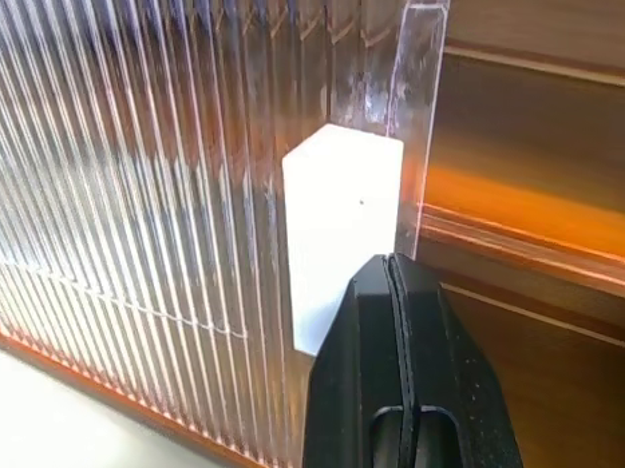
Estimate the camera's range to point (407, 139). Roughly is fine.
Roughly 10 centimeters.
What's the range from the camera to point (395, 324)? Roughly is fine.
Roughly 8 centimeters.
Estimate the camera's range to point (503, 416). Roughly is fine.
Roughly 7 centimeters.
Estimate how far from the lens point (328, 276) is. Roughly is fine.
Roughly 11 centimeters.
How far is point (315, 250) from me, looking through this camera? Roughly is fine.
Roughly 11 centimeters.
